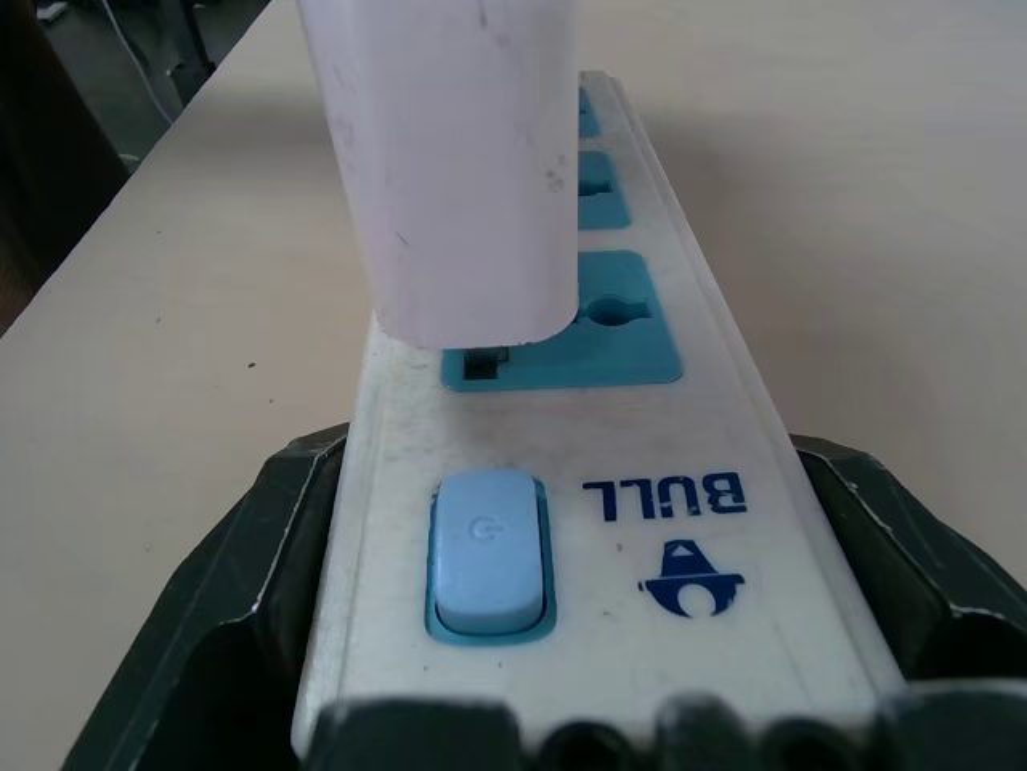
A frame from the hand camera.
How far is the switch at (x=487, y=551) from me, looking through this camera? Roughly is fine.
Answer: Its depth is about 6 cm.
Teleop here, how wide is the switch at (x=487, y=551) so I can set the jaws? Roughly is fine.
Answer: roughly 1 cm
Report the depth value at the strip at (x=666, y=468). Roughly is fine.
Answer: The depth is 7 cm.
